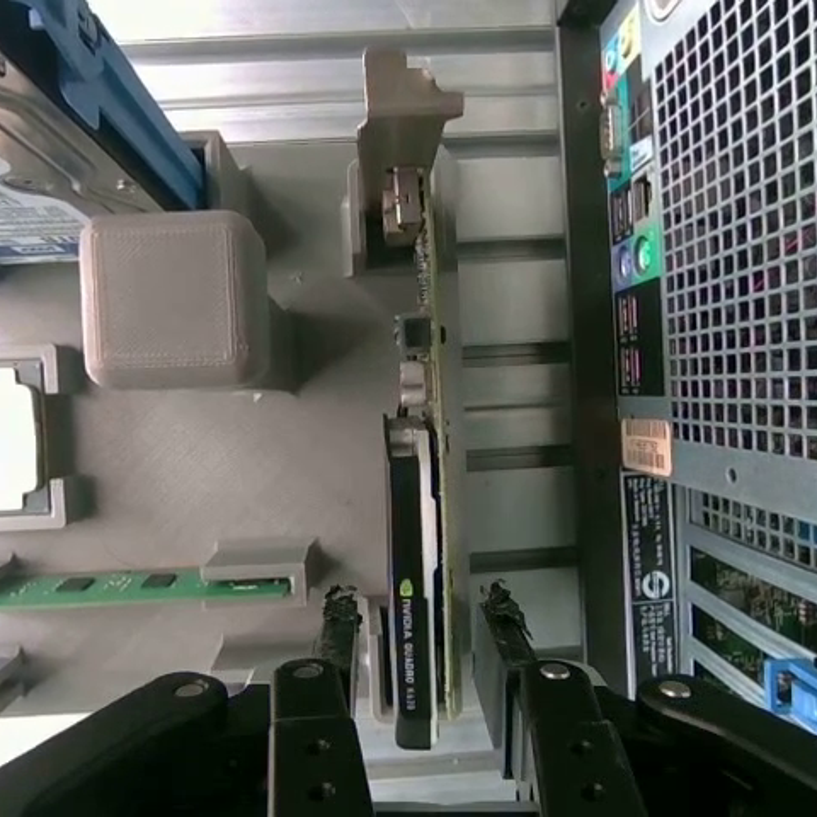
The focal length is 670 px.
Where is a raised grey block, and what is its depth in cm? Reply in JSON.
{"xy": [174, 297], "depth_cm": 10.9}
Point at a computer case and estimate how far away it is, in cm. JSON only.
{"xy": [763, 257], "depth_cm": 15.2}
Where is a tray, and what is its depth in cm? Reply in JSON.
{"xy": [307, 445], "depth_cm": 25.1}
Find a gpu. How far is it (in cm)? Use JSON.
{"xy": [414, 501], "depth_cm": 17.6}
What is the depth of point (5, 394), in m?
0.23
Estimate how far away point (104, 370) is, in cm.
11.0
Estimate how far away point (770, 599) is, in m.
0.18
